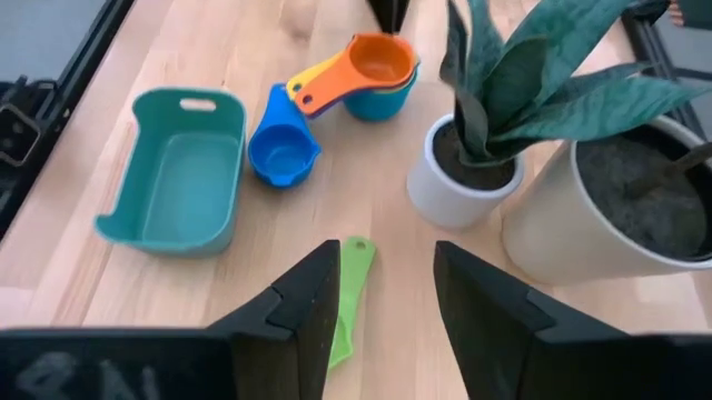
**How do the spot at (284, 177) and the spot at (131, 31) compare, which is closer to the camera?**
the spot at (284, 177)

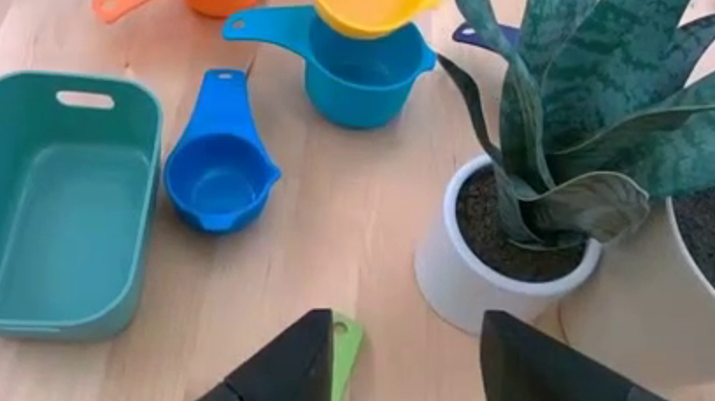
**How do the spot at (568, 251) and the spot at (531, 13) compare, which is closer to the camera?**
the spot at (531, 13)

